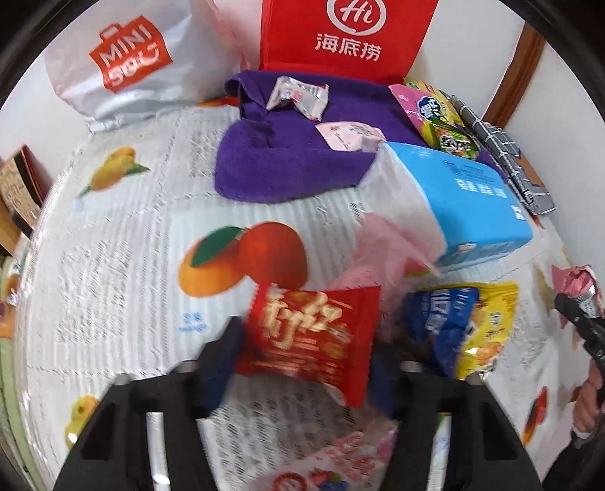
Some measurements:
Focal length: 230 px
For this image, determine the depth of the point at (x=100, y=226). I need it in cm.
13.5cm.
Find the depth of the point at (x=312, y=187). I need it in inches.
6.3in.
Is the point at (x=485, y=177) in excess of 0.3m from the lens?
No.
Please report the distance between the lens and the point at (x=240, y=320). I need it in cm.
10.5cm.
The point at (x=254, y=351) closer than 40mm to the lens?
No.
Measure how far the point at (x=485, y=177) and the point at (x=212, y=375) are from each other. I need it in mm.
225mm.
